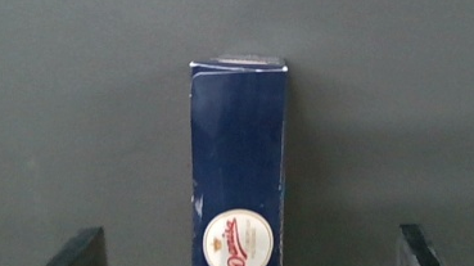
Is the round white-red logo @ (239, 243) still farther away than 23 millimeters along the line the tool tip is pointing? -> yes
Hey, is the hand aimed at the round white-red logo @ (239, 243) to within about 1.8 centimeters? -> no
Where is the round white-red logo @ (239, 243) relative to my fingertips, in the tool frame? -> left: 6 millimeters, then down: 31 millimeters, then forward: 45 millimeters
